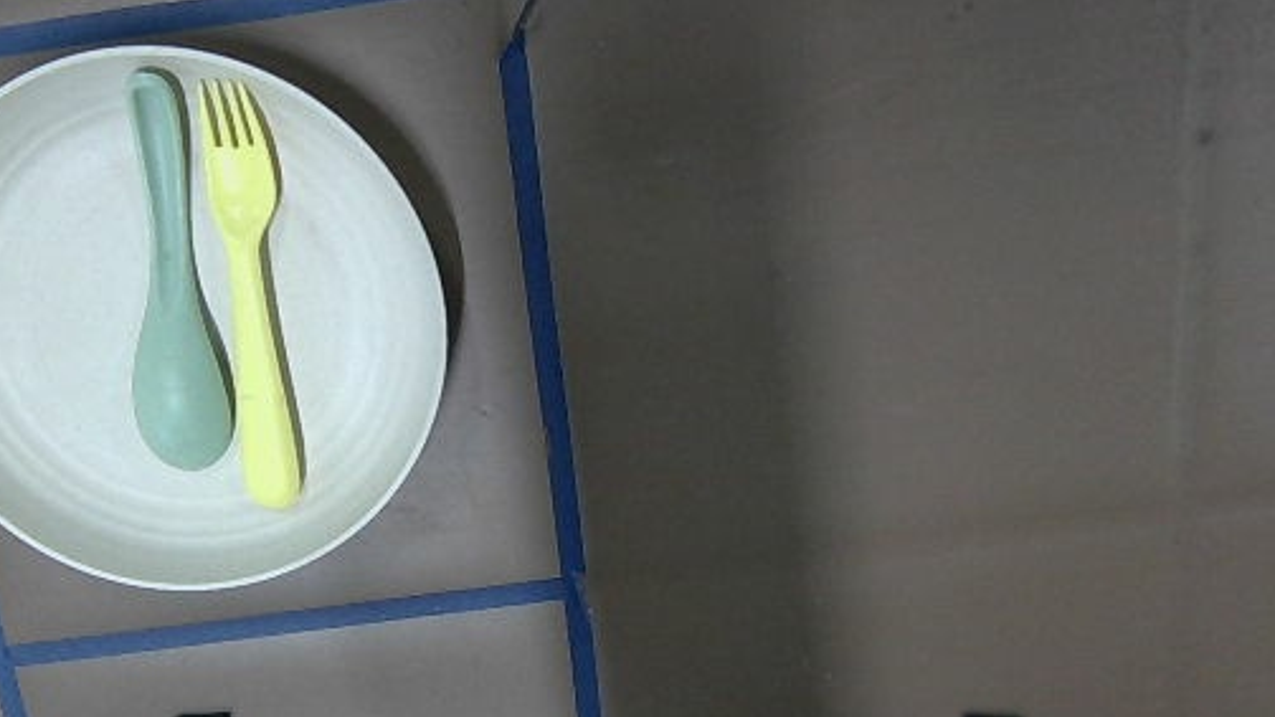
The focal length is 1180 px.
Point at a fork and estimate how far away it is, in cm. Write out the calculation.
Location: (244, 186)
Opposite edges: (231, 81), (277, 507)
Span in pixels = √((277 − 231)² + (507 − 81)²) = 428 px
Actual span ≈ 16.0 cm
Depth = focal length × actual span / span in pixels = 1180 × 16.0 / 428 = 44.1 cm
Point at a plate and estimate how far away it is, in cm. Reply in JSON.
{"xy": [19, 285], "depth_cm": 44.3}
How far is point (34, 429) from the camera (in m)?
0.46
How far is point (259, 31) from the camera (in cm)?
42.1
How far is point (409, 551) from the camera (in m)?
0.47
